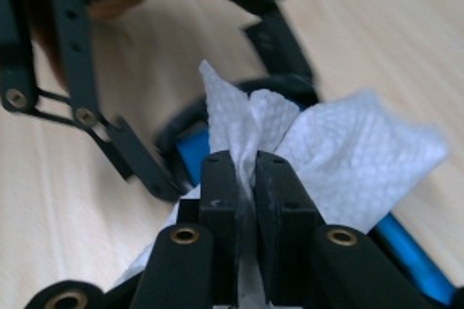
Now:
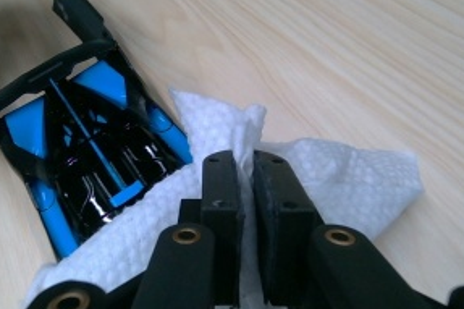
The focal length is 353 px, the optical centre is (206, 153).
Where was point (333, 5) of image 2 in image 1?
out of view
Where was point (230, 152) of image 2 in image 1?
moved
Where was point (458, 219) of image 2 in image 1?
out of view
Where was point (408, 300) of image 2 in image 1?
on the gripper
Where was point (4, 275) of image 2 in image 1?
out of view
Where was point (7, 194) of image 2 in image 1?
hidden
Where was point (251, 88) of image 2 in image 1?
out of view
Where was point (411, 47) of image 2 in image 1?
out of view
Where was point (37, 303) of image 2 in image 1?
on the gripper
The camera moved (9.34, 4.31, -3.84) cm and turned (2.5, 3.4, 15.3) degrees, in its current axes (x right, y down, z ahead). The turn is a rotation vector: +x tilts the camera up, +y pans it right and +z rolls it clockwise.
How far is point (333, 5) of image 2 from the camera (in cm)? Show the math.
In image 1: out of view, so can't triangulate
Depth ≈ 20.2 cm
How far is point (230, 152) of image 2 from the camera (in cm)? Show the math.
In image 1: it moved, so can't triangulate
Depth ≈ 9.4 cm
